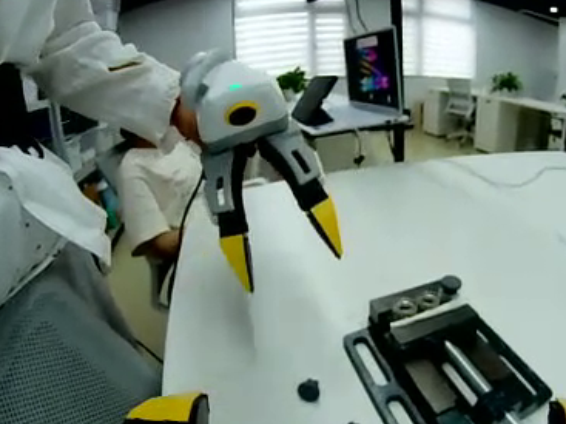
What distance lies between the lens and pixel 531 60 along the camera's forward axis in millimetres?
3961

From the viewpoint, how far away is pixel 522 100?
8.976ft

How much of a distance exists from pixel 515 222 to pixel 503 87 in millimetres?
3691

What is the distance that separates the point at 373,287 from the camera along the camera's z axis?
14.05 inches

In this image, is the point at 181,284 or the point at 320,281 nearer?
the point at 320,281

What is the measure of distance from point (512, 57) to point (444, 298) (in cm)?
572.2

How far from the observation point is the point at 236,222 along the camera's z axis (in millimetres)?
281

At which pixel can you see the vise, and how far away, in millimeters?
[446, 370], 207 millimeters

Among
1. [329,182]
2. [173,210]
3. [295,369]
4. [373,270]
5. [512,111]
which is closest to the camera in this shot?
[295,369]

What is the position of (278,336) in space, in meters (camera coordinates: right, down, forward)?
(-0.008, 0.123, 0.310)

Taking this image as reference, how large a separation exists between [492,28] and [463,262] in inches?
213.43

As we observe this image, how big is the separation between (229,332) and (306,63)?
438.9 centimetres

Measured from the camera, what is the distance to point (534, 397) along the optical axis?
166mm

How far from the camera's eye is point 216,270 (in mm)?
444

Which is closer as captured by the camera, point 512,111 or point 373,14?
point 512,111

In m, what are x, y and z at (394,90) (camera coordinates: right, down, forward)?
(0.267, -0.319, 0.765)

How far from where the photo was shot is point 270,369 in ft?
0.897

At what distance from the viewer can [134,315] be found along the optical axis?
1.572 meters
